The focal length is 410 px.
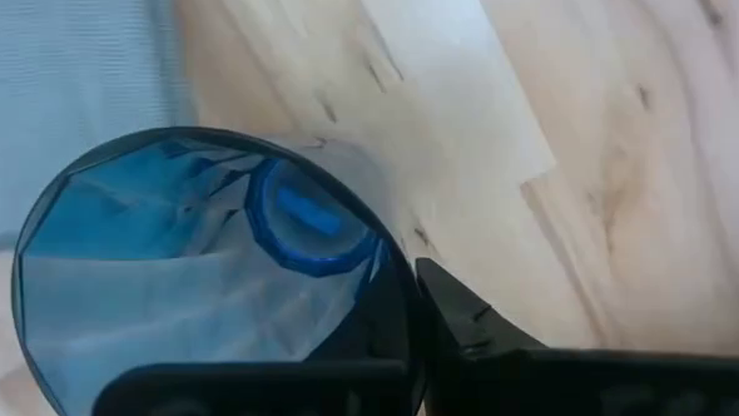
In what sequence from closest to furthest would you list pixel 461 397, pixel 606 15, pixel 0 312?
pixel 461 397 < pixel 606 15 < pixel 0 312

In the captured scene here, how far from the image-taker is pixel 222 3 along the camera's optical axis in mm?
181

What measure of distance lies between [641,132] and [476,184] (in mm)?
78

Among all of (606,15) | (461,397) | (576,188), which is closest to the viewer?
(461,397)

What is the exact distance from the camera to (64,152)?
0.19 m

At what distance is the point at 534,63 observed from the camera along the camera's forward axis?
0.18m

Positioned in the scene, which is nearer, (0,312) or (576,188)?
(576,188)

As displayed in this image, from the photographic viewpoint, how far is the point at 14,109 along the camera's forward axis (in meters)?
0.18

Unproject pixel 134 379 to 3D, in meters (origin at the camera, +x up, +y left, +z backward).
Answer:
(-0.015, 0.021, -0.035)

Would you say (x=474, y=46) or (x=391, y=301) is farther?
(x=474, y=46)

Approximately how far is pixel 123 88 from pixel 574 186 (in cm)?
21.3

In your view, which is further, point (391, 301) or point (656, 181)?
point (656, 181)

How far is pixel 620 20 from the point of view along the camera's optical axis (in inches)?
6.94

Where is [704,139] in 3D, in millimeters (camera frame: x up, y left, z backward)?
(31, -154, -188)

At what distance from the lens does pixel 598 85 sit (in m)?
0.18

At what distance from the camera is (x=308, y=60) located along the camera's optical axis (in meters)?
0.19

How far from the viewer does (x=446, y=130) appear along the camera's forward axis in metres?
0.19

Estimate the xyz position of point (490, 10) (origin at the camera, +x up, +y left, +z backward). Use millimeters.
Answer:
(87, -53, -178)

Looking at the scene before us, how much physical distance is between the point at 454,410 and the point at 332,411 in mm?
39

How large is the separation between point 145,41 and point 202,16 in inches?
1.13

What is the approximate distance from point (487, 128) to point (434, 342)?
137mm

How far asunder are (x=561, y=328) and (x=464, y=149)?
4.33 inches

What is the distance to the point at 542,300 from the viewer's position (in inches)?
8.36
